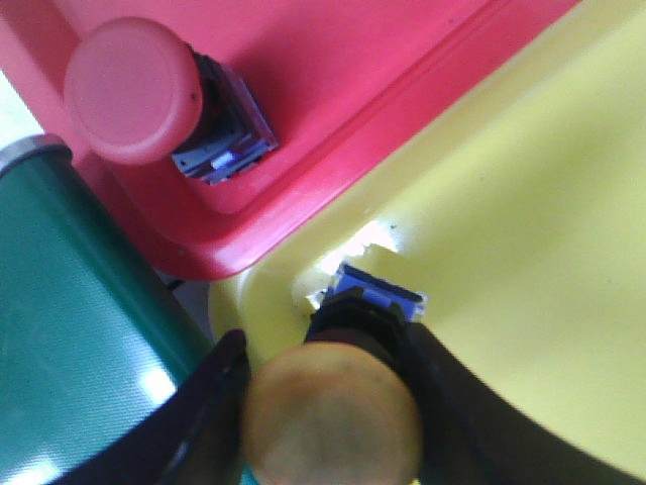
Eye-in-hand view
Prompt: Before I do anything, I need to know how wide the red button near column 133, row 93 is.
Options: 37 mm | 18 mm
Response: 37 mm

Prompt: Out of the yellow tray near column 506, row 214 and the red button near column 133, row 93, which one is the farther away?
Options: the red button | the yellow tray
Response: the yellow tray

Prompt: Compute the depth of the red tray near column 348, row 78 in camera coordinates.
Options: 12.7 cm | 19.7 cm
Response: 19.7 cm

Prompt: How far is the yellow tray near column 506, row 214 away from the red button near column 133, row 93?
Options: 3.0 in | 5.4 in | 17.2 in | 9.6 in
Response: 5.4 in

